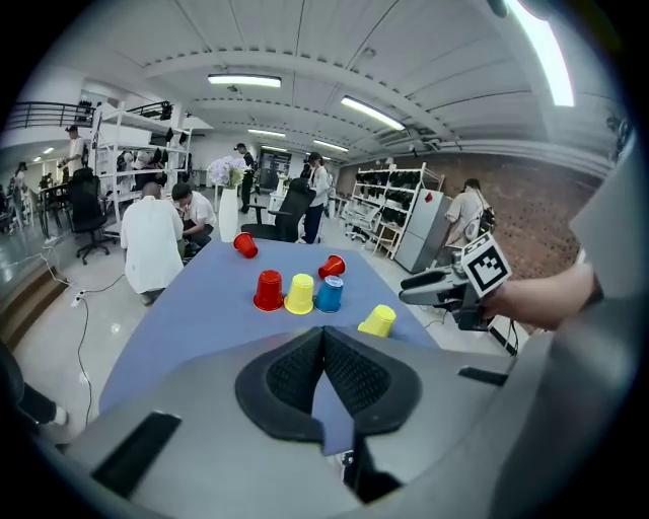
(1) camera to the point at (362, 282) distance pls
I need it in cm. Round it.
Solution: 54 cm
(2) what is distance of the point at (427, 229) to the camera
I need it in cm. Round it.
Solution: 230 cm
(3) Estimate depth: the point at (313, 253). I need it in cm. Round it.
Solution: 67 cm
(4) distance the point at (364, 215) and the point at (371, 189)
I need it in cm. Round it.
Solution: 81 cm
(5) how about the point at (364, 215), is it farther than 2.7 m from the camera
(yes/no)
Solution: Yes
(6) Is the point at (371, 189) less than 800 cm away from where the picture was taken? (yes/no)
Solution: Yes
